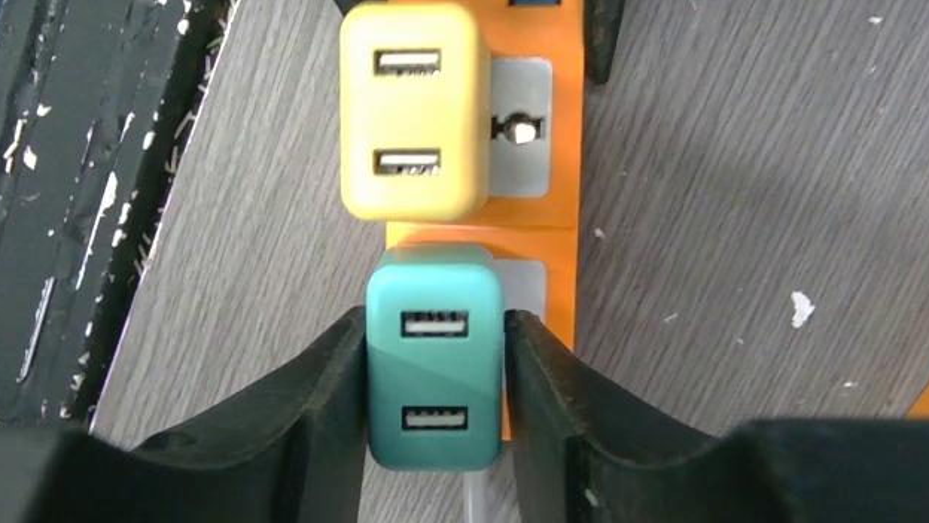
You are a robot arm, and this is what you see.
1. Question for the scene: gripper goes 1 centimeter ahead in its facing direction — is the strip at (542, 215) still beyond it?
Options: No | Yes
Yes
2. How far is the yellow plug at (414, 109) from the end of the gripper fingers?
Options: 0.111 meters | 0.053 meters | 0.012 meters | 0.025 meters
0.053 meters
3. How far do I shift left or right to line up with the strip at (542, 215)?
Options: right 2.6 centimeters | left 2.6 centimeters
right 2.6 centimeters
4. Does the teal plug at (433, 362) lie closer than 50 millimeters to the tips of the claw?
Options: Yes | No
Yes
